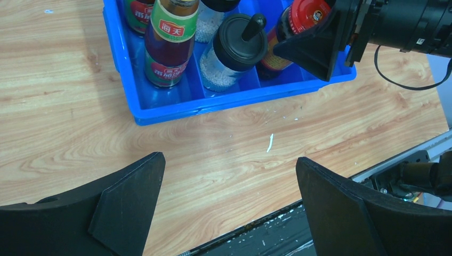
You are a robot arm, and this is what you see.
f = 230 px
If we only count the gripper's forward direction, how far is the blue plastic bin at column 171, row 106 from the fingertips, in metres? 0.099 m.
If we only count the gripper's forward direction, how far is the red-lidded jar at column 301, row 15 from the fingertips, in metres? 0.187 m.
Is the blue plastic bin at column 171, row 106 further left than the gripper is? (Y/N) Y.
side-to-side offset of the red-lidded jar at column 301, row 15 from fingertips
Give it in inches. Right by 3.1 in.
